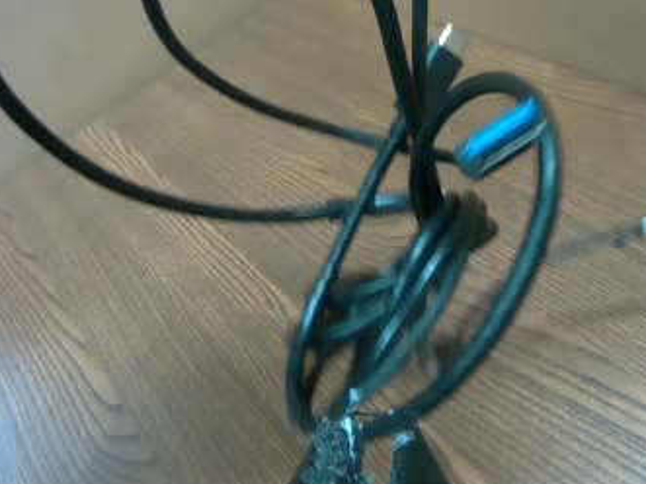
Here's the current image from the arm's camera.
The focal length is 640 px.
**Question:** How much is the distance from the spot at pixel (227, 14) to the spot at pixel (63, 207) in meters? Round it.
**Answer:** 0.39 metres

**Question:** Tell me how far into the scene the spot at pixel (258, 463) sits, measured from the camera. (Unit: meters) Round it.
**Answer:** 0.47 metres

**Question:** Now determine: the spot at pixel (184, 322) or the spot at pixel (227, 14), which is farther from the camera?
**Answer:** the spot at pixel (227, 14)

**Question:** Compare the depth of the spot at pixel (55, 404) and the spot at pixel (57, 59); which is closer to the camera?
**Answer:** the spot at pixel (55, 404)

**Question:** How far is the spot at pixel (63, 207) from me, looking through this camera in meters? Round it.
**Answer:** 0.79 metres

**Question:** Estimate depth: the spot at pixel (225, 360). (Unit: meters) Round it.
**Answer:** 0.55 metres

